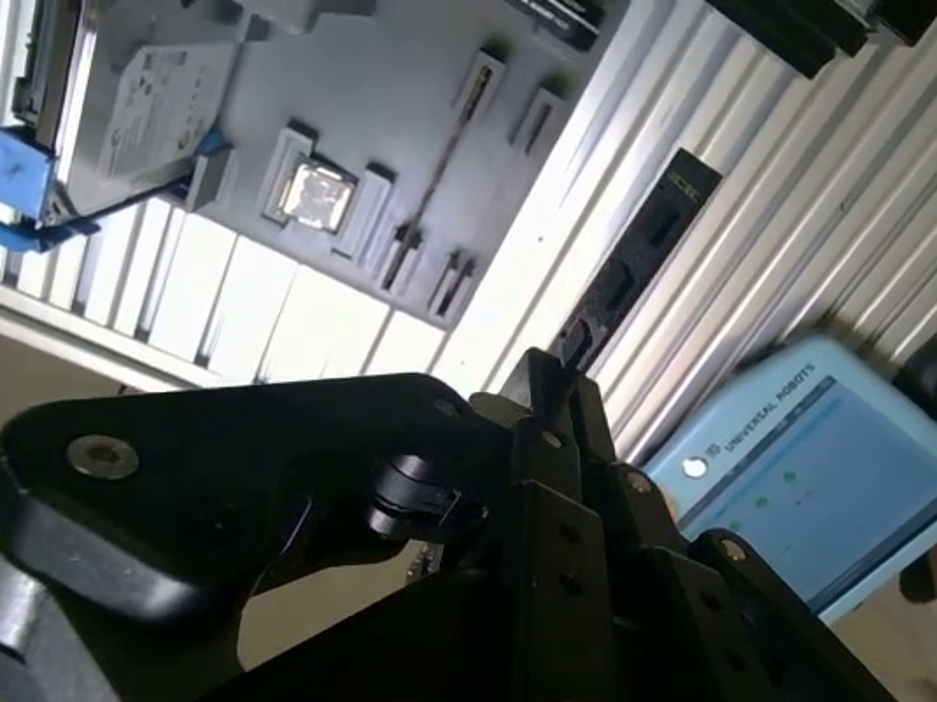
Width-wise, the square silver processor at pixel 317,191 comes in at 35mm.
